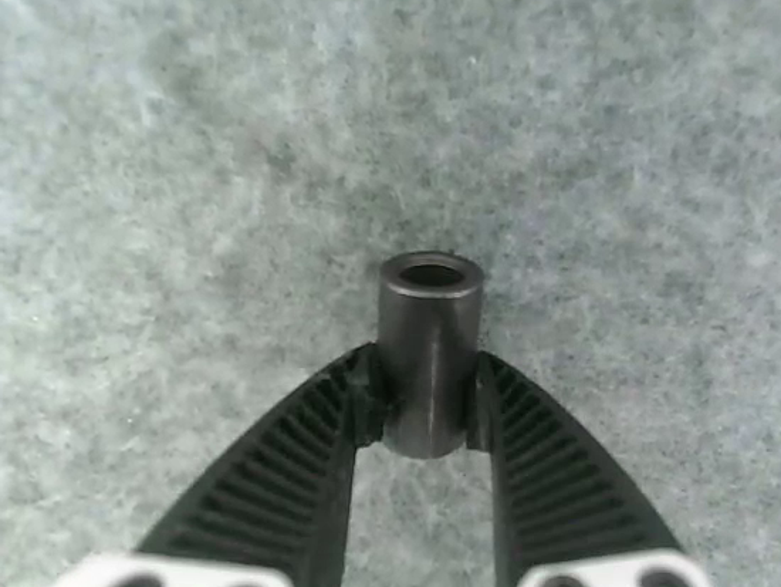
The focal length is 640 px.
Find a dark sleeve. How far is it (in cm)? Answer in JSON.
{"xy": [429, 309], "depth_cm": 11.1}
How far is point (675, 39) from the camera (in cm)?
12.3
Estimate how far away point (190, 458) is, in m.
0.145
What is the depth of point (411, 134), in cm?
12.7
